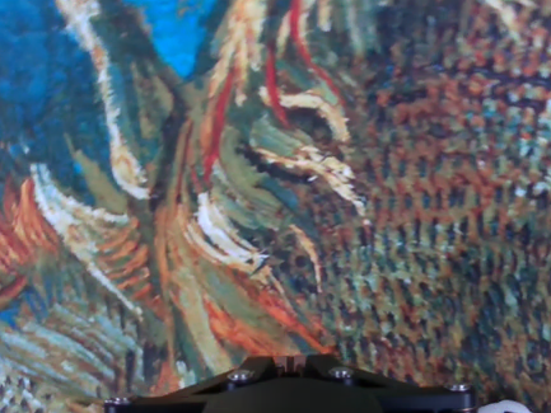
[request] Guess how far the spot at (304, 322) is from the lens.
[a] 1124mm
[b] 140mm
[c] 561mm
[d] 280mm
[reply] [d] 280mm
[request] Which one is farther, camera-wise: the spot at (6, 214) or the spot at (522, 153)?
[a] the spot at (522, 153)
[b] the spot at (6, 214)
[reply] [b] the spot at (6, 214)
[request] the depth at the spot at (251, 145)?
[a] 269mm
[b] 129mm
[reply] [a] 269mm
